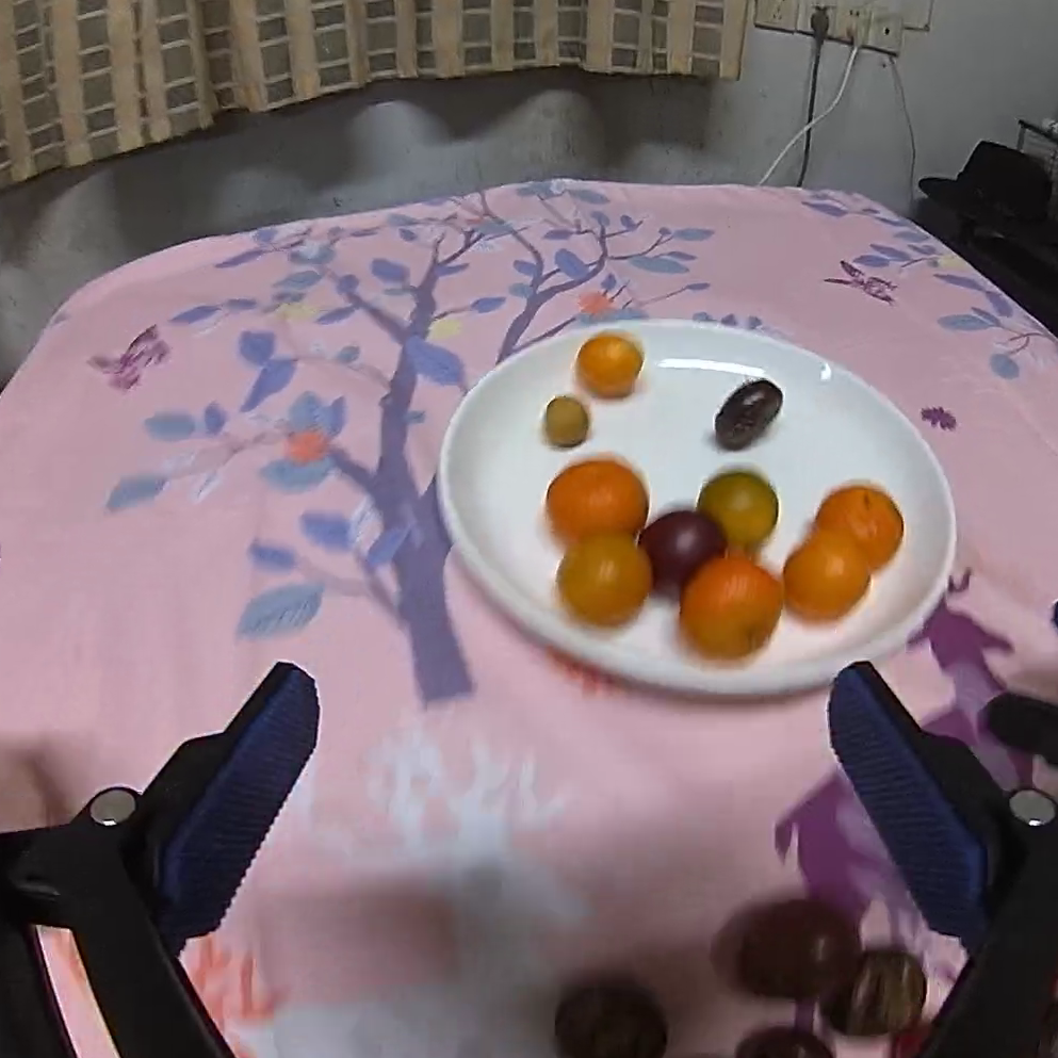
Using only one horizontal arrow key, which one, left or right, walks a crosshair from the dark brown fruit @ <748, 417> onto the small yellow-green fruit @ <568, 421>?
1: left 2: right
1: left
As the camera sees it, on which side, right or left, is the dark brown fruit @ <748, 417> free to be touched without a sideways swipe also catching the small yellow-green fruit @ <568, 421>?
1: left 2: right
2: right
